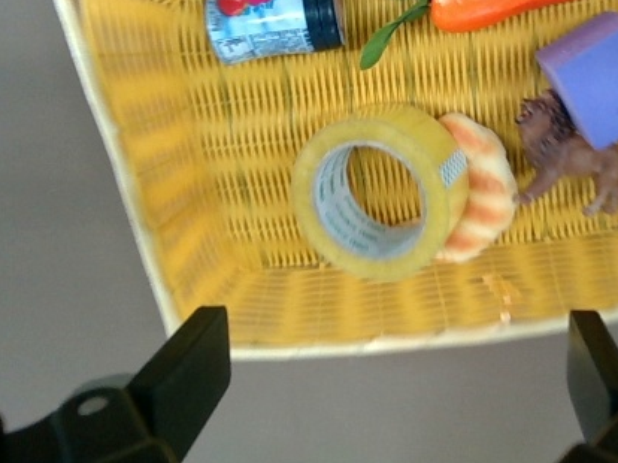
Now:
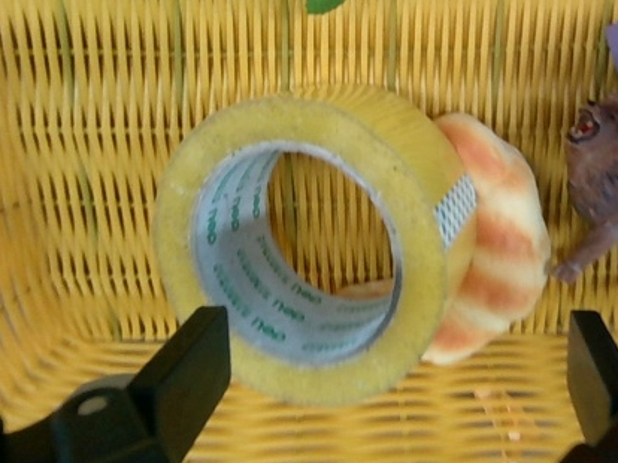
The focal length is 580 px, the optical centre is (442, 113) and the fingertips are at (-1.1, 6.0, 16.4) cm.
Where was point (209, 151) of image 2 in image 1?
[318, 150]
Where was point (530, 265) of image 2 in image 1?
[503, 196]
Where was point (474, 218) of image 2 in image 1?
[466, 172]
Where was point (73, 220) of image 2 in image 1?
[236, 198]
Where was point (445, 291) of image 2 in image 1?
[450, 212]
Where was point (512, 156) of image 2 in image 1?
[486, 134]
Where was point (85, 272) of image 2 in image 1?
[246, 228]
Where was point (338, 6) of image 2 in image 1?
[376, 62]
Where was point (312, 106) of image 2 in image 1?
[370, 121]
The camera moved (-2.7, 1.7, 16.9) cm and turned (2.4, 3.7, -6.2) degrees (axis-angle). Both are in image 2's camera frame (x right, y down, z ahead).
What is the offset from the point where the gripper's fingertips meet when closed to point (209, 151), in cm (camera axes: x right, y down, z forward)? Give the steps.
Same point in image 1: (318, 150)
Lens distortion: small
Corrected for the turn = (318, 150) rotated by (-2.4, -3.7, 6.2) degrees = (273, 159)
Disparity in x = 273 - 209 = 64 px
Pixels from centre = 273 - 442 = -169 px
Depth = (focal length * move right - pixels from centre * move ahead) / disparity = (580 * (-2.7) - (-169) * 16.9) / 64 = (-1566 - (-2856.1)) / 64 = 1290.1 / 64 = 20.2 cm
Right of the camera = (x - centre x) * depth / focal length = (209 - 442) * 20.2 / 580 = -8.1 cm
Down from the camera = (y - centre y) * depth / focal length = (151 - 113) * 20.2 / 580 = 1.3 cm
From the fingertips = (right, down, depth) - fingertips = (-8.1, 1.3, 20.2) - (-1.1, 6.0, 16.4) = (-7.0, -4.7, 3.8) cm
Is that point where the fingertips would close? no
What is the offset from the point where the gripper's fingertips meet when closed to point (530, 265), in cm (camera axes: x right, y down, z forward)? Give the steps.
Same point in image 1: (503, 196)
Lens distortion: small
Corrected for the turn = (503, 196) rotated by (-2.4, -3.7, 6.2) degrees = (455, 225)
Disparity in x = 455 - 530 = -75 px
Pixels from centre = 455 - 442 = 13 px
Depth = (focal length * move right - pixels from centre * move ahead) / disparity = (580 * (-2.7) - 13 * 16.9) / (-75) = (-1566 - 219.7) / (-75) = -1785.7 / (-75) = 23.8 cm
Right of the camera = (x - centre x) * depth / focal length = (530 - 442) * 23.8 / 580 = 3.6 cm
Down from the camera = (y - centre y) * depth / focal length = (265 - 113) * 23.8 / 580 = 6.2 cm
From the fingertips = (right, down, depth) - fingertips = (3.6, 6.2, 23.8) - (-1.1, 6.0, 16.4) = (4.7, 0.2, 7.4) cm
Is that point where the fingertips would close? no
